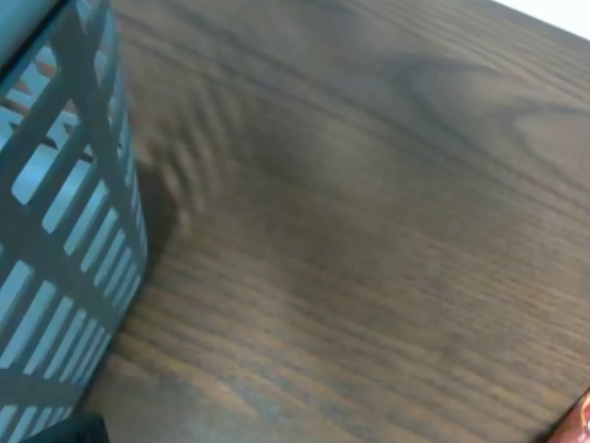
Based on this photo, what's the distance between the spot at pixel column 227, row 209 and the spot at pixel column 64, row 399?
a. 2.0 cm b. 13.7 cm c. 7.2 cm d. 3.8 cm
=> b
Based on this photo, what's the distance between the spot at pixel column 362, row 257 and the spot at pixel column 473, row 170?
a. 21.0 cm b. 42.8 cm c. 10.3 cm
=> c
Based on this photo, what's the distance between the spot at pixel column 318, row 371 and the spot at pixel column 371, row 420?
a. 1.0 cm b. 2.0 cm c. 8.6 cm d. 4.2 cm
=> d
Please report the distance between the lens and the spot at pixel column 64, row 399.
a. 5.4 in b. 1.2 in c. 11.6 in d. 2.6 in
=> c
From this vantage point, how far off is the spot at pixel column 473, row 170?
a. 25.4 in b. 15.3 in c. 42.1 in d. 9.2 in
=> b
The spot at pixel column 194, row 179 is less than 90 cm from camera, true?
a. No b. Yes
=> b
